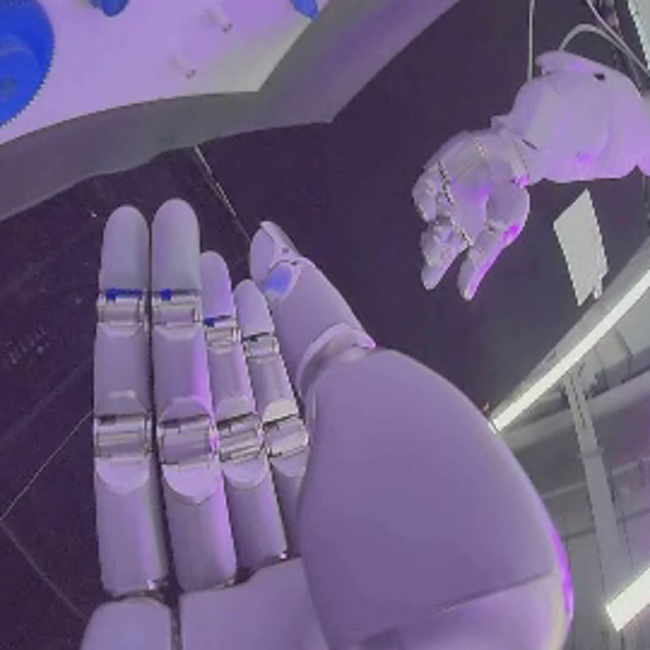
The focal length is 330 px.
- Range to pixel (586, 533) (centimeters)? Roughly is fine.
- Somewhere near 191 centimeters.
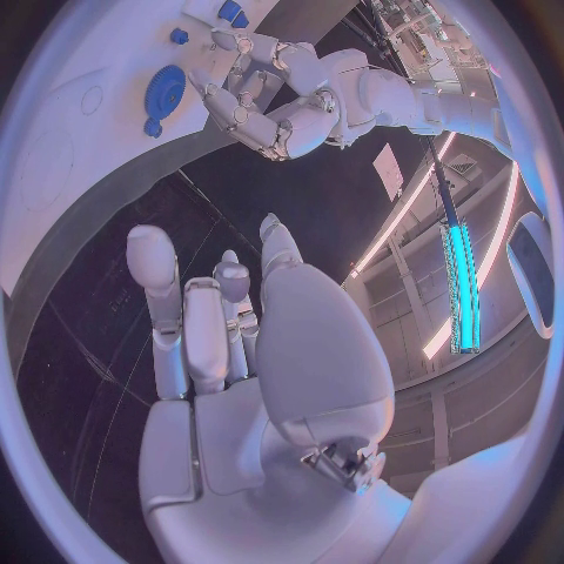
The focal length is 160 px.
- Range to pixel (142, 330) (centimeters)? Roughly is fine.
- Somewhere near 51 centimeters.
